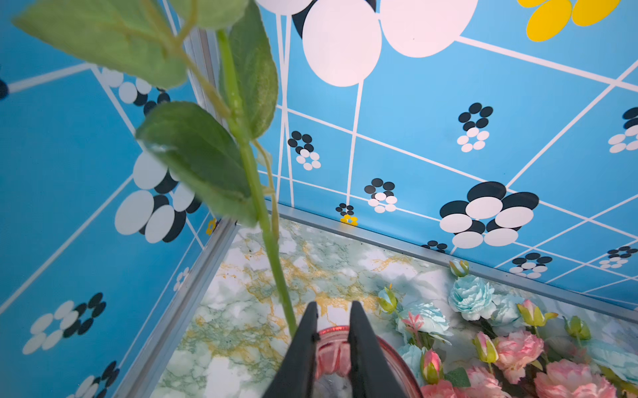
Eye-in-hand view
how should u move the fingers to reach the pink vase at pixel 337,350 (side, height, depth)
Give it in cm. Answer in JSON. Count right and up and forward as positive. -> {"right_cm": 0.5, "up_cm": -7.6, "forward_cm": 2.7}
